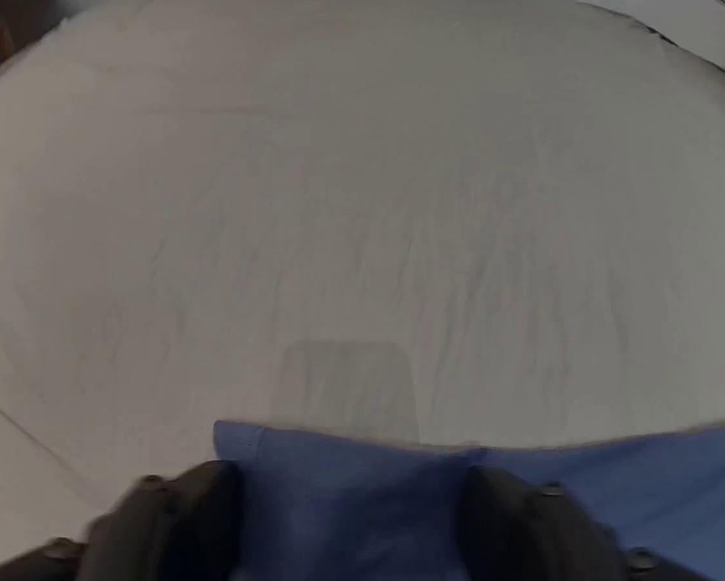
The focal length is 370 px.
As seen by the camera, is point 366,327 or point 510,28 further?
point 510,28

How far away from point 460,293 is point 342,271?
1.97 inches

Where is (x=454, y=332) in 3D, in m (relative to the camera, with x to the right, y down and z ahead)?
(0.036, 0.016, 0.140)

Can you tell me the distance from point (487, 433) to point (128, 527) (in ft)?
0.369

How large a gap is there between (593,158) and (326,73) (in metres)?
0.208

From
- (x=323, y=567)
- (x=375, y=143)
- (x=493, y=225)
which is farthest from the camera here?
(x=375, y=143)

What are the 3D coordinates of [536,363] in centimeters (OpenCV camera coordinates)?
(6.8, 2.8, 13.3)

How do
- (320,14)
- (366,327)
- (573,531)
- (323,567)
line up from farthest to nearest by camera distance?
(320,14) → (366,327) → (323,567) → (573,531)

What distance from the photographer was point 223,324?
14.0 centimetres

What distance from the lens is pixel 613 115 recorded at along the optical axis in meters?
0.256

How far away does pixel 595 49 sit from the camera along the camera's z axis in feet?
1.237

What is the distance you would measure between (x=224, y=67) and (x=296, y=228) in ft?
0.721

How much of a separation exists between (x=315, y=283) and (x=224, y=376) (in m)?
0.052

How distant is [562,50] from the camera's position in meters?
0.345

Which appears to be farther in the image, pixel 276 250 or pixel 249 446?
pixel 276 250

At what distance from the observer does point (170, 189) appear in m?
0.184

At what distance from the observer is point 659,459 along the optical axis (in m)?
0.106

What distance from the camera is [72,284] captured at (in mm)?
149

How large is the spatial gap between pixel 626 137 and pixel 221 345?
324 mm

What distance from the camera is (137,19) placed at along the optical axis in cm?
44.1

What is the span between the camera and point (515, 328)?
0.141 m

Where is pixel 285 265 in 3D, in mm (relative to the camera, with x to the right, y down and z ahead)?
(-33, -11, 156)

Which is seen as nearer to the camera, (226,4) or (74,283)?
(74,283)
